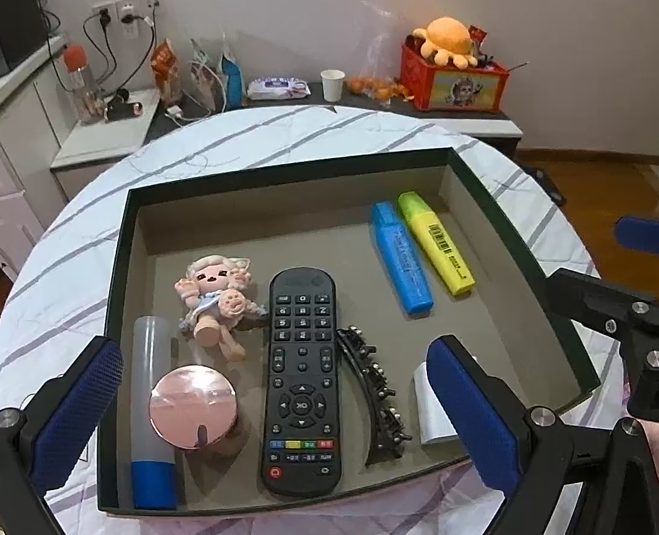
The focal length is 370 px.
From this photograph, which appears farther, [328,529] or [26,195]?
[26,195]

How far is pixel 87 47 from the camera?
2.770ft

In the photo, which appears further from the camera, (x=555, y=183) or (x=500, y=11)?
(x=555, y=183)

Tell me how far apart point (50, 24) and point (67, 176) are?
564 millimetres

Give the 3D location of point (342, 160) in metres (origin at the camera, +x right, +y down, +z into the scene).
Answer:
(0.012, -0.085, 0.289)

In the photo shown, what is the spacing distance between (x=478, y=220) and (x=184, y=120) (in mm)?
971

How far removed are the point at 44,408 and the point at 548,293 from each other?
0.171m

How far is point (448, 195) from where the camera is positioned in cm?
32.9

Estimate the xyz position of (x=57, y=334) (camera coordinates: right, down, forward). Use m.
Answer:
(-0.207, 0.058, 0.228)

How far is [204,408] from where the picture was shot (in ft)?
0.538

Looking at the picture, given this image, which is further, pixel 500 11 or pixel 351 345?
pixel 500 11

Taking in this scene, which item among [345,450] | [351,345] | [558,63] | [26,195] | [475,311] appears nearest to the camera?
[345,450]

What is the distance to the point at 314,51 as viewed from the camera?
1.062 m

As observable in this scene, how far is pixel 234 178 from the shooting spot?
0.275m

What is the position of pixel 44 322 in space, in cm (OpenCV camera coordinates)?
(-22.6, 5.1, 23.2)

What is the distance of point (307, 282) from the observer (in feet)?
0.832

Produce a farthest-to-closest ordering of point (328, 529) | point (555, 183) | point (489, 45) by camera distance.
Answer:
point (555, 183)
point (489, 45)
point (328, 529)

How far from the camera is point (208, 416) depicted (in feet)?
0.532

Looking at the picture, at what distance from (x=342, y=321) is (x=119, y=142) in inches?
35.77

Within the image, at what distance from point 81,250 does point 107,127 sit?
0.849 metres

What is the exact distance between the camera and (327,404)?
0.207m

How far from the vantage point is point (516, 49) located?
115.1 cm

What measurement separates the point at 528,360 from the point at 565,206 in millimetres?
1598
